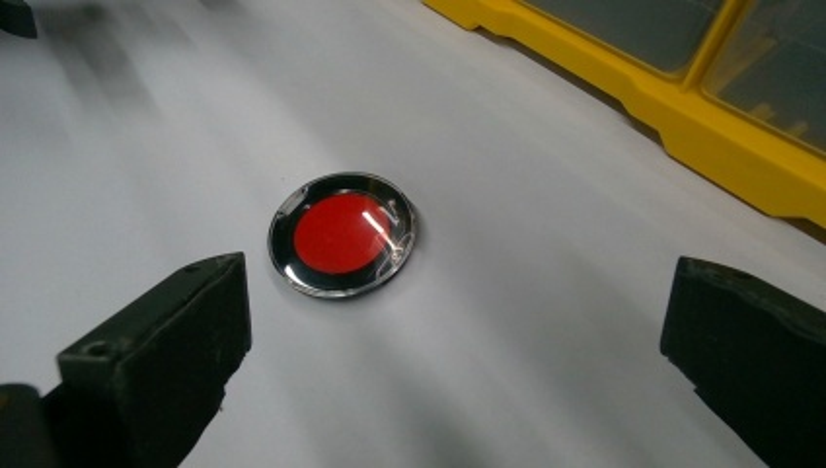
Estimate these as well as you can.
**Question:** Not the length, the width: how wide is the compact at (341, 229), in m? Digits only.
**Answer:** 0.061

